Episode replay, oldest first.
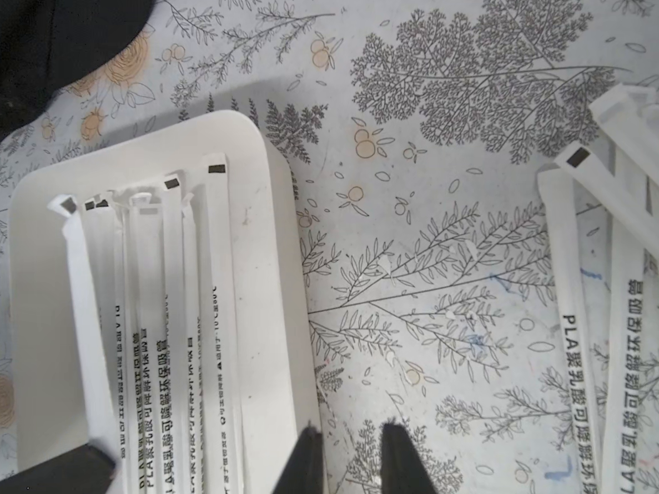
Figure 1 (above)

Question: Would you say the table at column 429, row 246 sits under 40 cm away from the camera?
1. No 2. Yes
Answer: 2

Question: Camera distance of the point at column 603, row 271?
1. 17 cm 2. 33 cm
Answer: 1

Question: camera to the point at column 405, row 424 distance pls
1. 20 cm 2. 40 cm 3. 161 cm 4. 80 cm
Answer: 1

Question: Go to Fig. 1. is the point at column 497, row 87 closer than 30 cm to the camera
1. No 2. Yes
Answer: 2

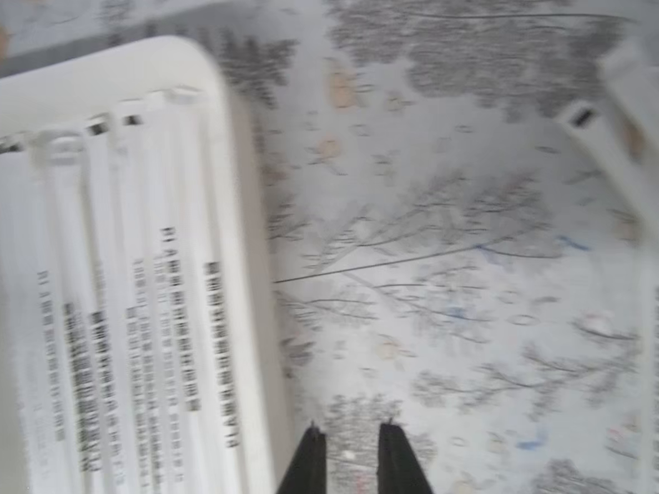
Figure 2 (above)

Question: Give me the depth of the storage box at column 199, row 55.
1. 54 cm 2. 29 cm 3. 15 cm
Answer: 3

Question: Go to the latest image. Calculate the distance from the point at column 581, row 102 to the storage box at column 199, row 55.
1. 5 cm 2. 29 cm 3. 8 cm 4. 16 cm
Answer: 4

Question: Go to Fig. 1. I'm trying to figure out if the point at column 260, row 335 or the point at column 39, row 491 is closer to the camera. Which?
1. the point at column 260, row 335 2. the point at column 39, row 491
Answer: 2

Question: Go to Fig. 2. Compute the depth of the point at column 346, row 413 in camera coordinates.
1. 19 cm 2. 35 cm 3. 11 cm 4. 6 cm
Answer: 1

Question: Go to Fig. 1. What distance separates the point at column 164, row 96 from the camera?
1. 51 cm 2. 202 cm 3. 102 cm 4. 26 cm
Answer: 4

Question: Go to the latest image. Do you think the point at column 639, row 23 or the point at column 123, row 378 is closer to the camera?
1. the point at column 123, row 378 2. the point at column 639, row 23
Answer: 2

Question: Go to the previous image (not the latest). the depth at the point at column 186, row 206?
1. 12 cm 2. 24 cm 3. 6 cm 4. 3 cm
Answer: 2

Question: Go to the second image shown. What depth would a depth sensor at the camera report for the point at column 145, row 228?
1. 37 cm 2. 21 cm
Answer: 2

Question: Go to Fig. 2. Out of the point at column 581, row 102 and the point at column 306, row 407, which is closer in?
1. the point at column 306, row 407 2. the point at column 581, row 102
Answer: 2

